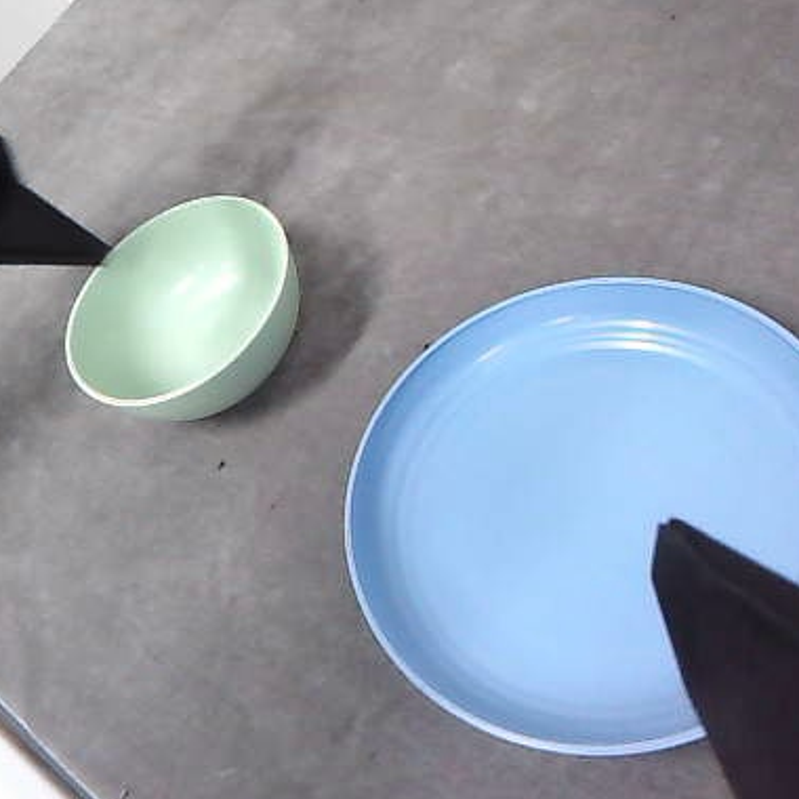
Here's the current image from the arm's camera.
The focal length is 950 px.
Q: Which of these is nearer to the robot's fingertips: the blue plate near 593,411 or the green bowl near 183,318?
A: the blue plate
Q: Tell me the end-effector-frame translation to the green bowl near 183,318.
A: 7.1 cm left, 12.4 cm down, 41.2 cm forward
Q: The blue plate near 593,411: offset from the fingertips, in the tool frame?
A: 12.3 cm right, 10.9 cm down, 26.1 cm forward
